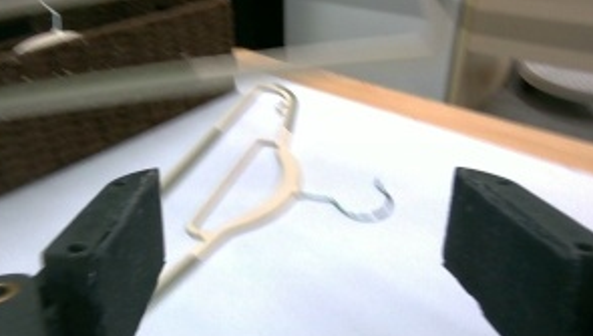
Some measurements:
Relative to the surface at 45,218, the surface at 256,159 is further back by sixty-eight millimetres.
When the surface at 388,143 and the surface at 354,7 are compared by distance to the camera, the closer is the surface at 388,143.
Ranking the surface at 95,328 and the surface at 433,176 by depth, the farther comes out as the surface at 433,176.
